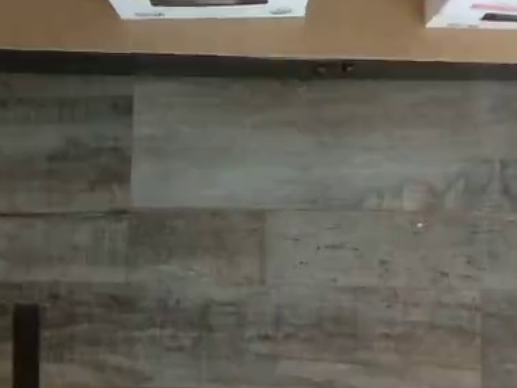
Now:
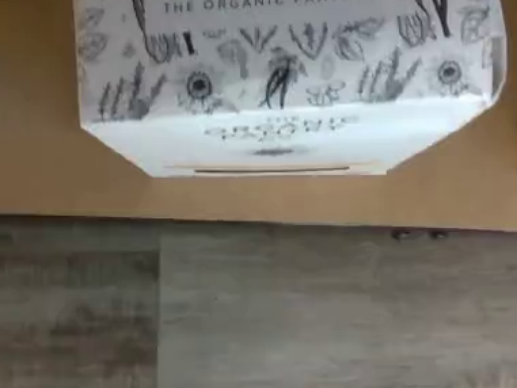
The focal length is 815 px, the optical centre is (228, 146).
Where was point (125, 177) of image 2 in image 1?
[101, 19]
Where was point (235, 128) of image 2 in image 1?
out of view
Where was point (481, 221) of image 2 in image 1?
[378, 53]
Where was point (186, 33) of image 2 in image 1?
out of view
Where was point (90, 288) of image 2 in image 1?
[77, 124]
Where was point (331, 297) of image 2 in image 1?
[270, 131]
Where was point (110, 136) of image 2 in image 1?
out of view
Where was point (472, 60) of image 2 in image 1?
out of view
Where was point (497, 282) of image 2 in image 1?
[403, 118]
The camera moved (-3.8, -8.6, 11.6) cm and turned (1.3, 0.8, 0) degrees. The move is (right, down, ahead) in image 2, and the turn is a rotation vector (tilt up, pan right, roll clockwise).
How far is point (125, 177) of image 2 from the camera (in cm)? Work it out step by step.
Same point in image 1: (101, 19)
Lens distortion: small
Without the rotation = (101, 19) rotated by (-1.3, -0.8, 0) degrees = (90, 38)
Parallax in y = 38 - 177 = -139 px
Pixels from centre = 38 - 146 = -108 px
Depth = (focal length * move down - pixels from centre * move ahead) / parallax = (815 * (-8.6) - (-108) * 11.6) / (-139) = (-7009 - (-1252.8)) / (-139) = -5756.2 / (-139) = 41.4 cm
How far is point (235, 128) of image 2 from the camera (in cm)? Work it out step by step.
Same point in image 1: out of view, so can't triangulate
Depth ≈ 25.1 cm
